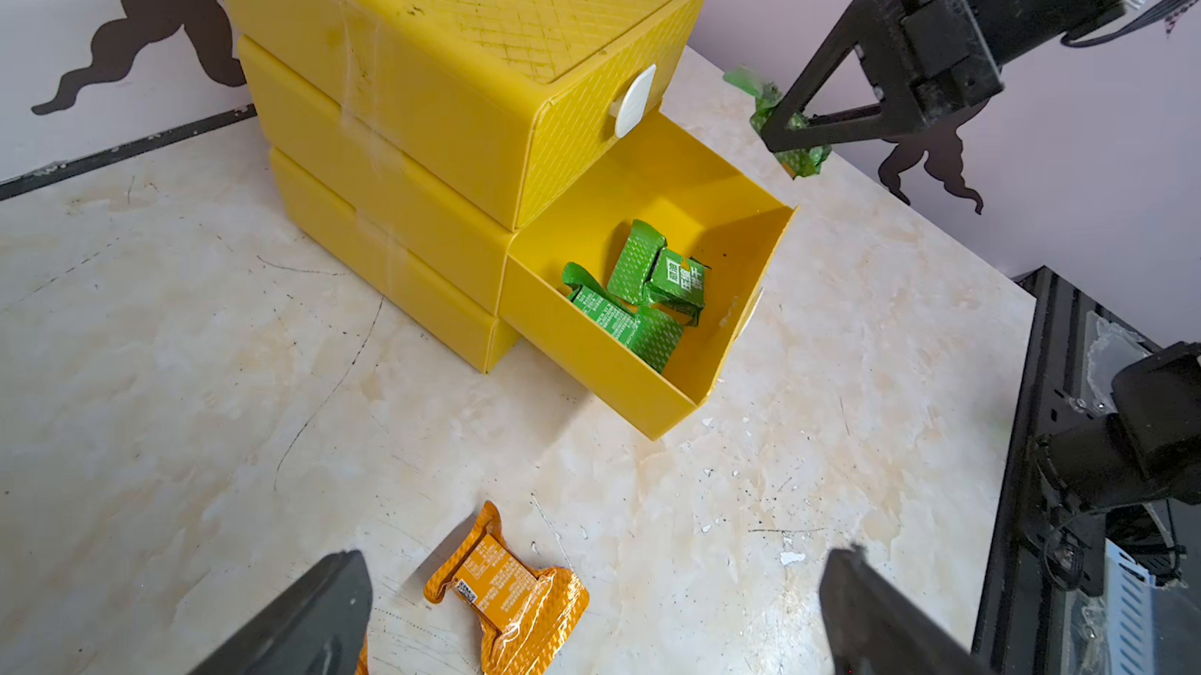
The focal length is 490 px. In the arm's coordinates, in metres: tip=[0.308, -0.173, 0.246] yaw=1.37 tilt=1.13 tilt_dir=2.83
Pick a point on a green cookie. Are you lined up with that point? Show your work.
Green cookie: pixel (803, 158)
Spot straight below the gripper: (492, 660)
Error right in the image: about 0.147 m
Error up in the image: about 0.225 m
Image right, in the arm's axes = (cos(yaw), sin(yaw)) = (cos(1.37), sin(1.37)) = (0.199, 0.980)
Image up, in the arm's axes = (-sin(yaw), cos(yaw)) = (-0.980, 0.199)
Move = error right * image right + error up * image up = 0.147 * (0.199, 0.980) + 0.225 * (-0.980, 0.199) = (-0.191, 0.189) m
Goal = tip + move = (0.308, -0.173) + (-0.191, 0.189) = (0.117, 0.016) m
Length of the move = sqrt((-0.191)^2 + 0.189^2) = 0.269 m
Lined up (within 0.02 m)? 0.269 >= 0.02, so no
